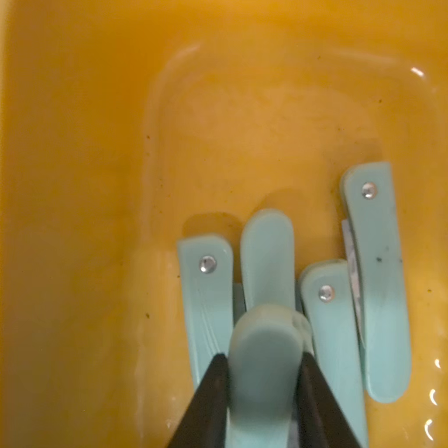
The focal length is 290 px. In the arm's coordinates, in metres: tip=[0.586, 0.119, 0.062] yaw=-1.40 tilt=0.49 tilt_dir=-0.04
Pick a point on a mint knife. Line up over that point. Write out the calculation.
Mint knife: pixel (261, 331)
Going straight down, the gripper lands at: (264, 369)
Offset right in the image ≈ -0.002 m
Offset up in the image ≈ 0.017 m
Image right, in the arm's axes = (cos(yaw), sin(yaw)) = (cos(-1.40), sin(-1.40)) = (0.170, -0.985)
Image up, in the arm's axes = (-sin(yaw), cos(yaw)) = (0.985, 0.170)
Move = offset right · image right + offset up · image up = -0.002 · (0.170, -0.985) + 0.017 · (0.985, 0.170) = (0.016, 0.005) m
Target = tip + move = (0.586, 0.119) + (0.016, 0.005) = (0.602, 0.124) m
Length of the move = √(0.016² + 0.005²) = 0.017 m
Lined up before moving (within 0.02 m)? 0.017 < 0.02, so yes
